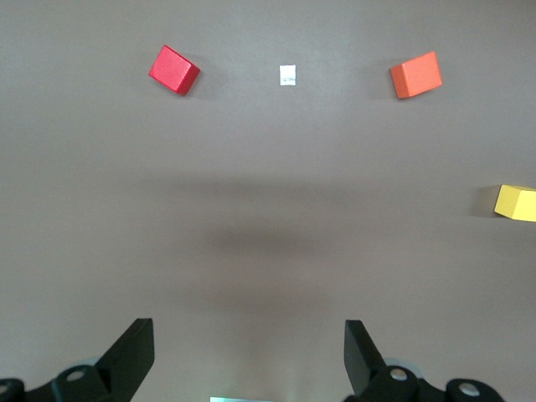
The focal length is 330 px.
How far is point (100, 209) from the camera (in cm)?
56.4
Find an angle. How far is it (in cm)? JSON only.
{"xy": [175, 69], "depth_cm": 46.4}
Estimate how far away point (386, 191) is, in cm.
55.5
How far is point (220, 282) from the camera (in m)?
0.601
